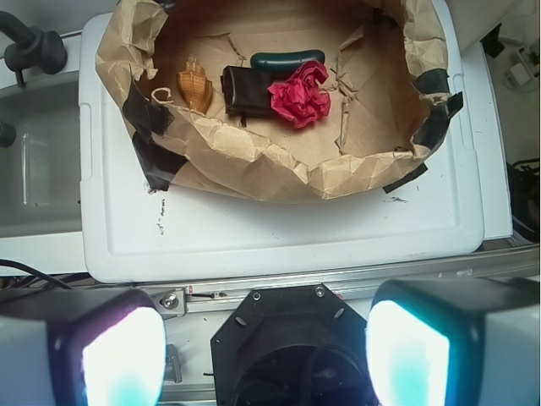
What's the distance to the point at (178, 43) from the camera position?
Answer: The point at (178, 43) sits about 0.287 m away.
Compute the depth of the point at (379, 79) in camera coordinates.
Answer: That's 0.279 m.
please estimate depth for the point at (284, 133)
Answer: Approximately 0.286 m.
